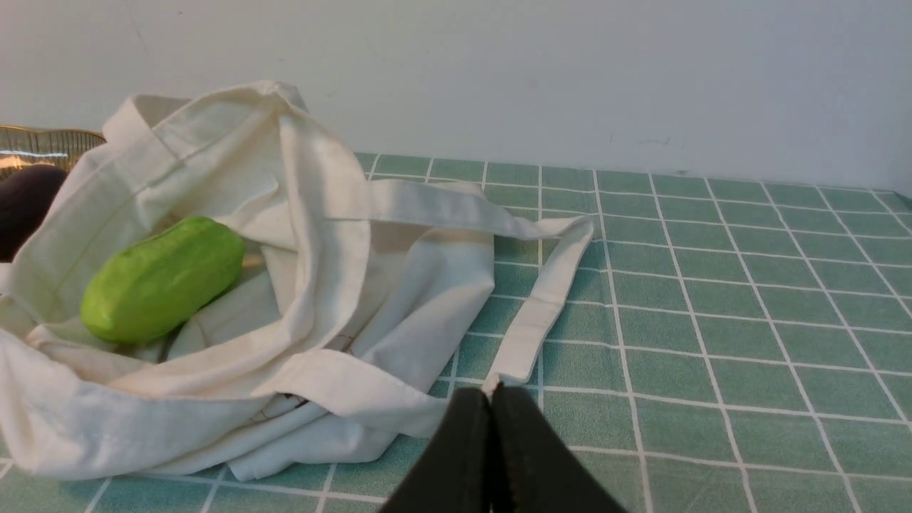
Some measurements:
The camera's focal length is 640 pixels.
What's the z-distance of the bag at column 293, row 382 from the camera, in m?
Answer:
The bag at column 293, row 382 sits about 0.28 m away.
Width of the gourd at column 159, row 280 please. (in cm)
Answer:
Around 5 cm across.
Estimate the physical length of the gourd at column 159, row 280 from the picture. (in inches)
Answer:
It measures roughly 4 in.
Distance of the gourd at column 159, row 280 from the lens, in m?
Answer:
Estimated at 0.32 m.
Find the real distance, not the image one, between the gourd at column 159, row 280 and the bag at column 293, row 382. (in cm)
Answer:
About 10 cm apart.
